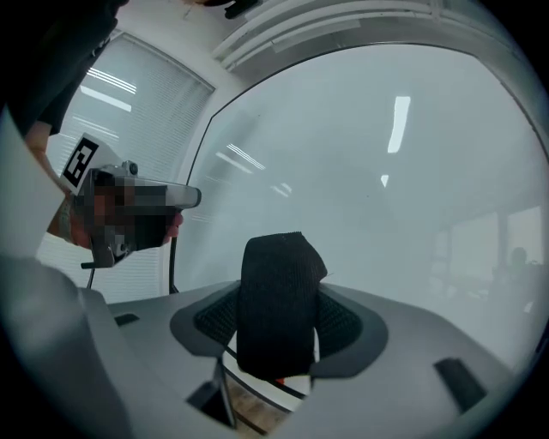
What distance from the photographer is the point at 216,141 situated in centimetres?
45.3

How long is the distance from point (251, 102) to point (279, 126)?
0.819ft

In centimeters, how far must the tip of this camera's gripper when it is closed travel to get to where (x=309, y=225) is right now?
11.3

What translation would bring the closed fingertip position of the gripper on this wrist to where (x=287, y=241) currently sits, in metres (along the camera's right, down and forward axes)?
(0.018, -0.033, 0.005)

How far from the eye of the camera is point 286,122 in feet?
0.846

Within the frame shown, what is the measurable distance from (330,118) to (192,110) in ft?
4.073

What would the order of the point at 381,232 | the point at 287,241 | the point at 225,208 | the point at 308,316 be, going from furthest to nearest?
1. the point at 225,208
2. the point at 381,232
3. the point at 287,241
4. the point at 308,316

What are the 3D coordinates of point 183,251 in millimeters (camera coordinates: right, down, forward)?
(-376, 135, 455)

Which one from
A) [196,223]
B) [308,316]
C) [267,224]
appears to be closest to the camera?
[308,316]

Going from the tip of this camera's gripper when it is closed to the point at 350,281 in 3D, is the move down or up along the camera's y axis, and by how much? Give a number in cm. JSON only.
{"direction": "down", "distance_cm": 3.0}

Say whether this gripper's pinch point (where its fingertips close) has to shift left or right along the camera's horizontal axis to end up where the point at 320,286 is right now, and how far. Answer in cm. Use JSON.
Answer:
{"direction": "right", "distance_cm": 4.2}

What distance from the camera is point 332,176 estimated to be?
0.606 feet

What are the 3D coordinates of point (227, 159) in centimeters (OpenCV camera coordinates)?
(-14.6, -18.0, 36.4)

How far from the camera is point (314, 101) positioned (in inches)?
8.84

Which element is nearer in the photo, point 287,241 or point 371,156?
point 287,241

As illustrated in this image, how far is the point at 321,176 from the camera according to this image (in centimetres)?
19.5

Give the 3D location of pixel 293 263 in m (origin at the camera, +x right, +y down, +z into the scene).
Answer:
(0.015, 0.037, 0.101)

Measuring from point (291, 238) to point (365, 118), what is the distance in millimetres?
240

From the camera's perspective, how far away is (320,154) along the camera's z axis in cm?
20.1

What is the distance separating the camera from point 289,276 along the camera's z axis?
0.317ft

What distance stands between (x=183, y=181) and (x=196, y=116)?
0.593 metres

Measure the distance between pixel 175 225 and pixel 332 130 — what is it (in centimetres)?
29.3

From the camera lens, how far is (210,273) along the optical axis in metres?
0.317

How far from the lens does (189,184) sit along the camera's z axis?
0.540 meters

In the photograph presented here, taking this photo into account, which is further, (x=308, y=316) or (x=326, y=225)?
(x=326, y=225)

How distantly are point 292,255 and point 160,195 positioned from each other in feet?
0.493

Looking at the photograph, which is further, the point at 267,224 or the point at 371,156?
the point at 267,224
